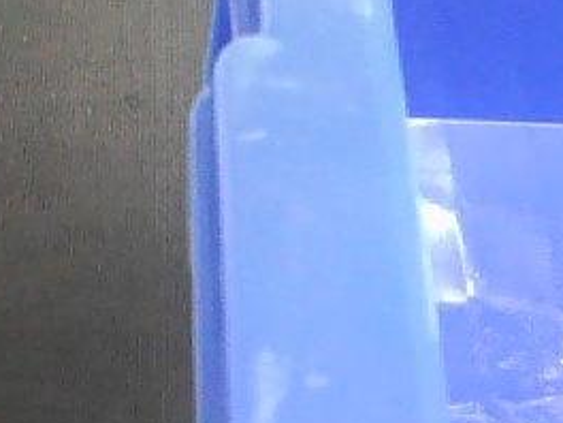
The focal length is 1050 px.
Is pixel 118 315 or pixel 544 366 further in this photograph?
pixel 118 315

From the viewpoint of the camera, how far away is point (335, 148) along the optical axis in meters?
0.099

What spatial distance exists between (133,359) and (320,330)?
0.393 meters

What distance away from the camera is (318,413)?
0.278 feet

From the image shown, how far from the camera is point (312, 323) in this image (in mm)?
89

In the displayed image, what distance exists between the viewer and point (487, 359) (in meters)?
0.293

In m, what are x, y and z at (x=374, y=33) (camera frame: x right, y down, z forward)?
(0.009, -0.018, 0.108)

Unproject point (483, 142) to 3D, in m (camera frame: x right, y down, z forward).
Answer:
(0.064, -0.022, 0.332)

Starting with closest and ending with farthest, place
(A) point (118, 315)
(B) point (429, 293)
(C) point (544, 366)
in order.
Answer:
(B) point (429, 293)
(C) point (544, 366)
(A) point (118, 315)

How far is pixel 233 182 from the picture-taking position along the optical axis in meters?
0.096

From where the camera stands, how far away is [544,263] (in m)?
0.311

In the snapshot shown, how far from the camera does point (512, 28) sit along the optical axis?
29.4 cm

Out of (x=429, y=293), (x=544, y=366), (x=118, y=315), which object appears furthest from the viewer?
(x=118, y=315)

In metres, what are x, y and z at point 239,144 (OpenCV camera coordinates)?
(-0.004, -0.006, 0.098)

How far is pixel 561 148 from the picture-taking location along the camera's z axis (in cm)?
33.2

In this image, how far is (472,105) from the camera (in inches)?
12.97

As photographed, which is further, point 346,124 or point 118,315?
point 118,315

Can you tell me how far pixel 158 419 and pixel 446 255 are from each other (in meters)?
0.186

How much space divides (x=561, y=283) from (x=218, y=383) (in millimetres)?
237

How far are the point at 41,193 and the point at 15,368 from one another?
10.1 centimetres

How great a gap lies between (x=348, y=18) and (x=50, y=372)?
1.289ft

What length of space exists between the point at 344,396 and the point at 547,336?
225mm
